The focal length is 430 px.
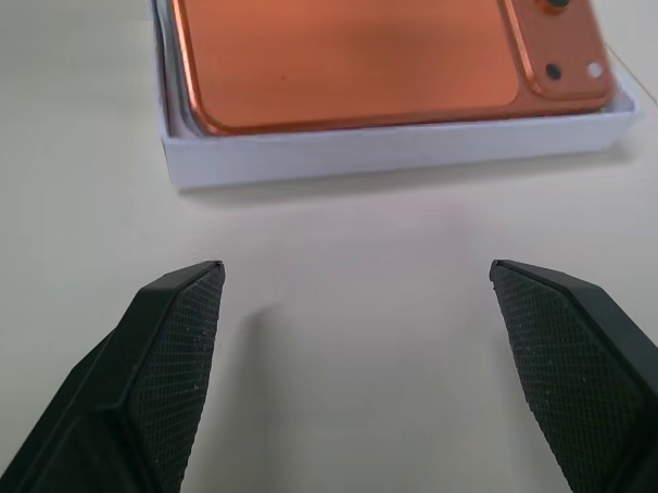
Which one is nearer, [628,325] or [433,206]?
[628,325]

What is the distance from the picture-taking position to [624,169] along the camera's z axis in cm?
18.1

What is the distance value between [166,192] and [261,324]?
52mm

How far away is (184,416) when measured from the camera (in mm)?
72

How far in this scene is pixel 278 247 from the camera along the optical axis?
0.132m

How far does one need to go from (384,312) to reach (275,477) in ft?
0.174

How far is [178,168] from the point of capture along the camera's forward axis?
128 mm

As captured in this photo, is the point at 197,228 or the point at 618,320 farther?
the point at 197,228

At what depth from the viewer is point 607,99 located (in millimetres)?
168

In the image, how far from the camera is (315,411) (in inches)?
4.32

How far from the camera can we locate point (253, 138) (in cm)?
12.4

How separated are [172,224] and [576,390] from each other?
11.0cm

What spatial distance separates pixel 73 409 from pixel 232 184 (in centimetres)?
9.4

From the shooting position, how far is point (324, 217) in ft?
0.460

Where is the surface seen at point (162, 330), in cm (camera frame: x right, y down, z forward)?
(-2.6, 1.3, 6.5)

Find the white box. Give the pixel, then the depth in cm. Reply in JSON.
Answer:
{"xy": [403, 149], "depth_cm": 14.7}

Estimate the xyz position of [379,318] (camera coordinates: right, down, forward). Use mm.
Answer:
(15, 21, 126)

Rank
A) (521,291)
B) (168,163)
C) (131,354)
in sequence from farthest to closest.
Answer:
(168,163), (521,291), (131,354)
